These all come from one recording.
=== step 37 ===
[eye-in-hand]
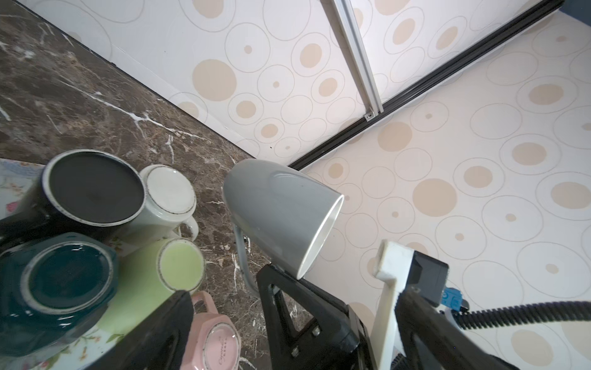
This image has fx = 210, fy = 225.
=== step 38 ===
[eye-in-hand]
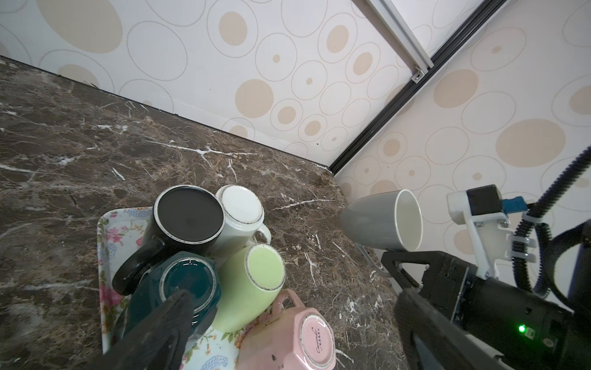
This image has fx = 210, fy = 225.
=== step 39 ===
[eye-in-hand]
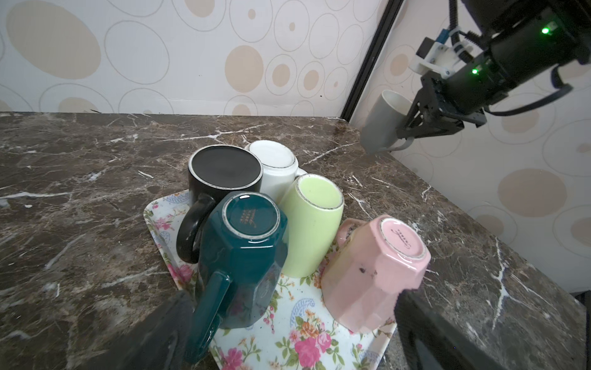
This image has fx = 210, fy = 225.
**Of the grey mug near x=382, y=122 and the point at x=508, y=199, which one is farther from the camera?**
The point at x=508, y=199, by depth.

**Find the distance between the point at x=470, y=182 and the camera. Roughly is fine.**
Roughly 0.57 m.

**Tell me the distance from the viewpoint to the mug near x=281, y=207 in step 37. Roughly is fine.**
Looks like 0.17 m.

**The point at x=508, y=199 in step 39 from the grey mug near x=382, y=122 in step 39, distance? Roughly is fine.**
Somewhere around 0.39 m.

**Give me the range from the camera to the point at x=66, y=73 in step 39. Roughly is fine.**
Depth: 0.37 m.

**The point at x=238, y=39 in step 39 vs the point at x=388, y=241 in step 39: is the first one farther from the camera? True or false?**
True

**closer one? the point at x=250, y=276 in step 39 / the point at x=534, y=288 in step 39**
The point at x=250, y=276 in step 39 is closest.

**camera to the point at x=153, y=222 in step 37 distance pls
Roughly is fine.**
It's about 0.26 m away.

